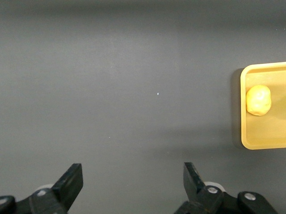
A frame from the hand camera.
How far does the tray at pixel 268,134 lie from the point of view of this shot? Approx. 0.553 m
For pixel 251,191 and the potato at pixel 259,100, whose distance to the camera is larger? Pixel 251,191
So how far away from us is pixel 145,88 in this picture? Approx. 0.555 m
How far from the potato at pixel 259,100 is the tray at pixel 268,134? Approx. 0.138 m
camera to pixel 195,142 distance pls Approx. 0.569 m
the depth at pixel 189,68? Approx. 0.543 m
